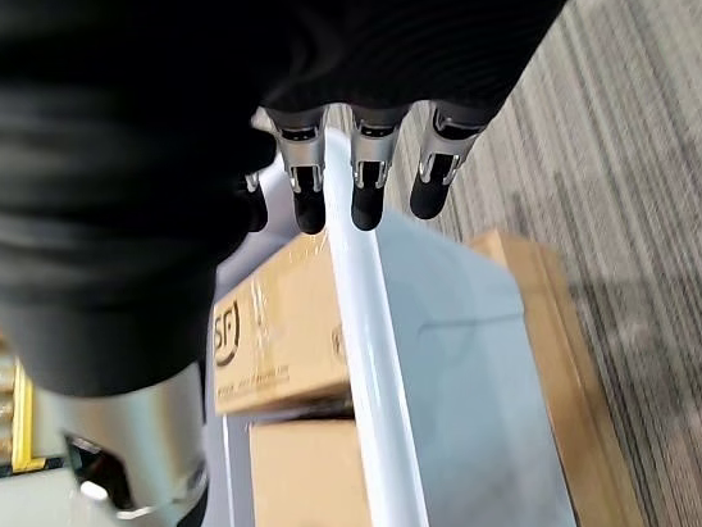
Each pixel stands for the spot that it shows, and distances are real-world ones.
How far from the point at x=571, y=57 is the point at x=418, y=313? Round it.
50 centimeters

Which is further off, the point at x=391, y=417 or the point at x=507, y=164?
the point at x=507, y=164

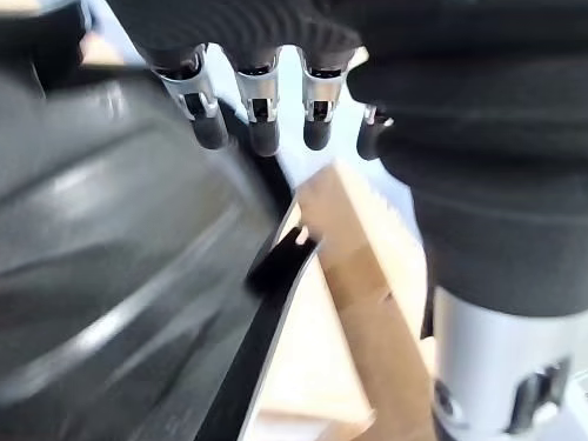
How far from the point at x=303, y=25 is the point at x=482, y=423? Round it.
9 centimeters

Which is further off, the point at x=482, y=423 or the point at x=40, y=208?
the point at x=40, y=208

